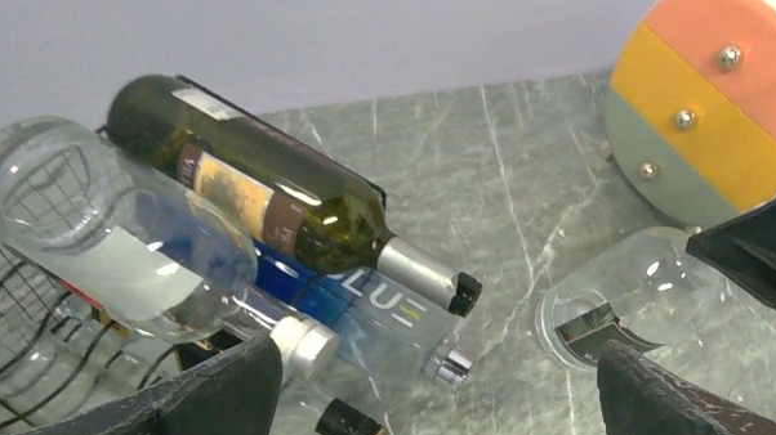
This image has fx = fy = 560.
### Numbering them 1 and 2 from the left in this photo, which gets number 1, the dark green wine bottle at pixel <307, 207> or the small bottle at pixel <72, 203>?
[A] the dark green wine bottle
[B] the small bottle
[B]

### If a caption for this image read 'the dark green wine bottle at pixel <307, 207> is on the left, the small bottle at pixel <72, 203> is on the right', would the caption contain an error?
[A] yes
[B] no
[A]

